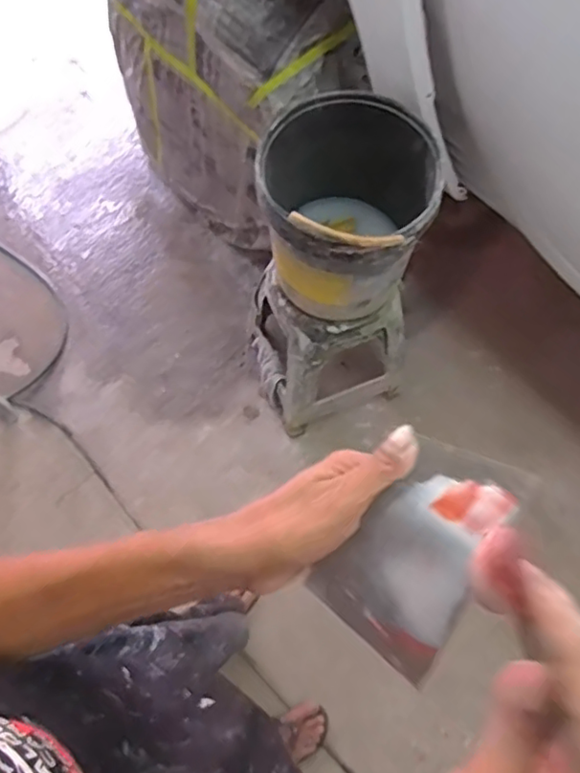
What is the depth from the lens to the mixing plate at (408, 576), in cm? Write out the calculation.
Edges: (512, 466), (392, 666)
Actual size across the line of sight ~ 14.7 cm
Size in the image = sqrt((512 - 392)**2 + (666 - 466)**2) = 233 px
Focal length ~ 600 px
Depth = focal length * actual size / size in the image = 600 * 14.7 / 233 = 37.9 cm
